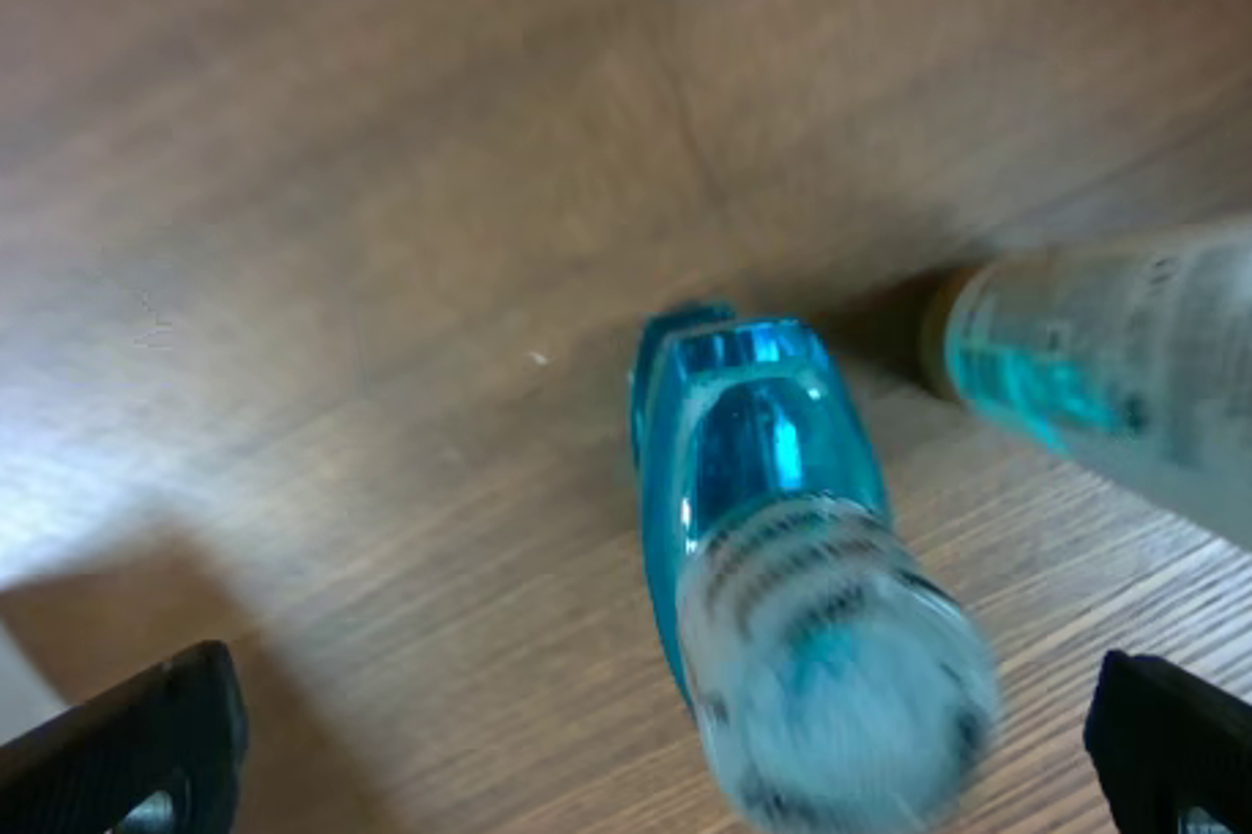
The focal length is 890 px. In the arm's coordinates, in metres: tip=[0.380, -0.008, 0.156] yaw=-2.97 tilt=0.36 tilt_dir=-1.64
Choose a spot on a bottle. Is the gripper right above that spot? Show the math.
Bottle: at (826, 654)
Spot straight below the gripper: (687, 689)
Error right in the image ≈ 0.014 m
Error up in the image ≈ 0.006 m
Image right, in the arm's axes = (cos(yaw), sin(yaw)) = (cos(-2.97), sin(-2.97)) = (-0.985, -0.171)
Image up, in the arm's axes = (-sin(yaw), cos(yaw)) = (0.171, -0.985)
Move = error right · image right + error up · image up = 0.014 · (-0.985, -0.171) + 0.006 · (0.171, -0.985) = (-0.013, -0.008) m
Goal = tip + move = (0.380, -0.008) + (-0.013, -0.008) = (0.367, -0.016) m
Distance to move = √((-0.013)² + (-0.008)²) = 0.015 m
Lined up (within 0.02 m)? 0.015 < 0.02, so yes
